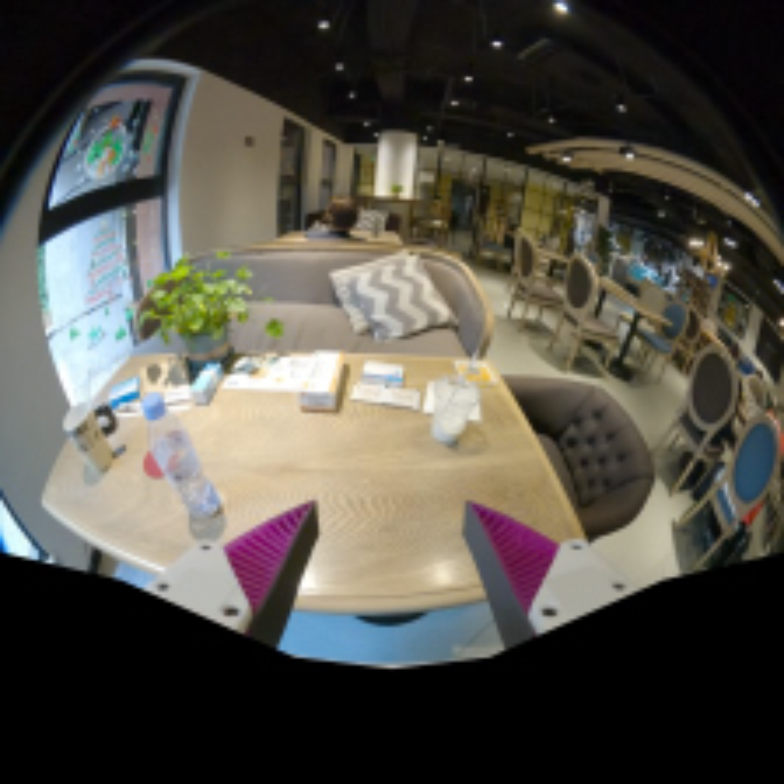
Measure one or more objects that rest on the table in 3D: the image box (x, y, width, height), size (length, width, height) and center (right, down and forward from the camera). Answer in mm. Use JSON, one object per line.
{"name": "clear plastic bottle", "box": [144, 392, 80, 147], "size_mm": [67, 56, 215], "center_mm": [-281, 115, 325]}

